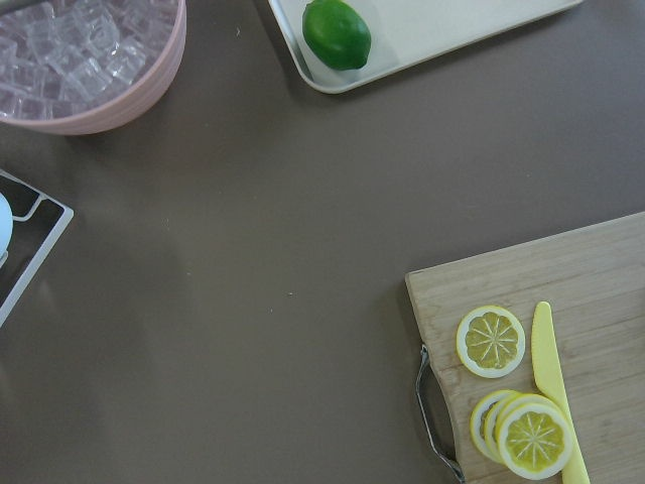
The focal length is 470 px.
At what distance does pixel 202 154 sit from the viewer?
0.42m

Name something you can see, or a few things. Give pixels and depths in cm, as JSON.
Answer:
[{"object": "lemon slices", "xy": [514, 409], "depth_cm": 36.5}]

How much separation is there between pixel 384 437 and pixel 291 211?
0.21 m

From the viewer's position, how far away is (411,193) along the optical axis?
0.42 metres

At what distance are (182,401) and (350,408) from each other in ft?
0.46

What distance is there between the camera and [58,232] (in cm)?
40.2

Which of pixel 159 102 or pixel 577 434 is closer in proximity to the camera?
pixel 577 434

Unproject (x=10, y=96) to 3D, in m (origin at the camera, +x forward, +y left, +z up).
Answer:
(0.338, 0.227, 0.108)

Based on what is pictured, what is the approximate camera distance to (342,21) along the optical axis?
387mm

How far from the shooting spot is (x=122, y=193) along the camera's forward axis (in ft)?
1.35

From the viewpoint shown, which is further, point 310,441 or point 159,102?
point 159,102

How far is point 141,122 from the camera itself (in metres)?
0.42

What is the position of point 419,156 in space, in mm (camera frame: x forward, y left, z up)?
(425, -88, 80)

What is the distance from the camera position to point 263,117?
0.42 meters

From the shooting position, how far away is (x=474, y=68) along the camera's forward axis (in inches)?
17.23

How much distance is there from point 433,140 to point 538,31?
15.1 cm

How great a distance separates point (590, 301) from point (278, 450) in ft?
0.94
